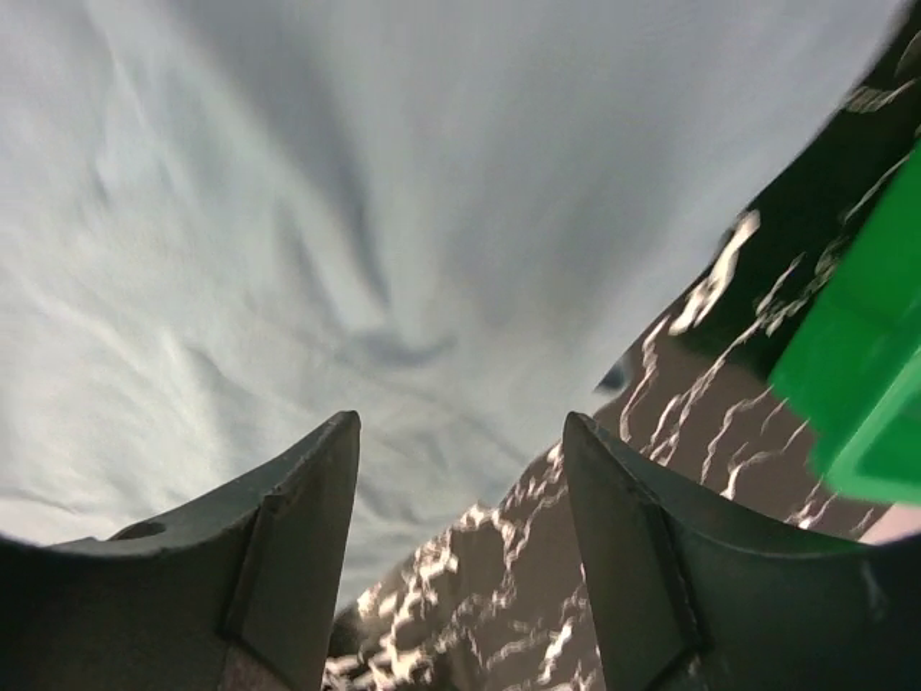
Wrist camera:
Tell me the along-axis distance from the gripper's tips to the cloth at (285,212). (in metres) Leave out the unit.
0.076

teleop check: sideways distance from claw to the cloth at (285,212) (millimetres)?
left 58

